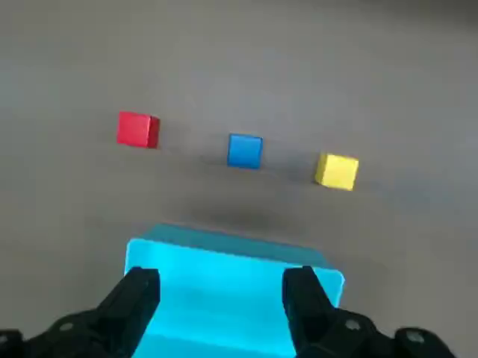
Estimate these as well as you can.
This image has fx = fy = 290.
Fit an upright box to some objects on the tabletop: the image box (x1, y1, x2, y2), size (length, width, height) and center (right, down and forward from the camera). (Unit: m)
red cube: [117, 111, 160, 148]; [0.057, 0.050, 0.051]; [-0.156, -0.078, 0.461] m
yellow cube: [315, 154, 358, 191]; [0.056, 0.050, 0.046]; [0.154, -0.014, 0.466] m

